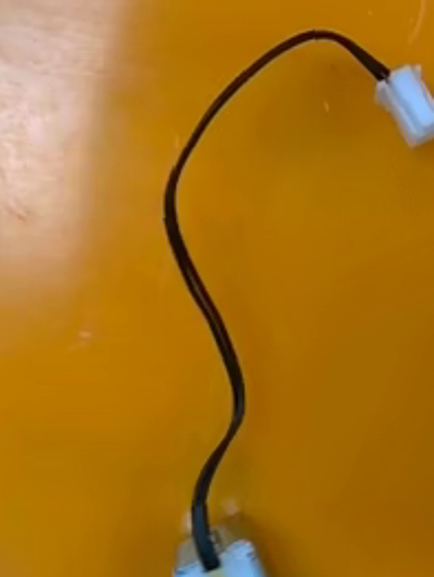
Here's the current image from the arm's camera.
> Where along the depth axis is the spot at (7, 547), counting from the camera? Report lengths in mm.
118 millimeters
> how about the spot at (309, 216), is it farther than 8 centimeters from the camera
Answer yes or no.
yes
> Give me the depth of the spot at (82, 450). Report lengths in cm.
11.5 centimeters
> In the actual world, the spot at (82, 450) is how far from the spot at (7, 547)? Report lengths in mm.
18 millimeters
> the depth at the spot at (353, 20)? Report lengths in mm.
107 millimeters
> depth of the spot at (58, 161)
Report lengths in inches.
4.4 inches
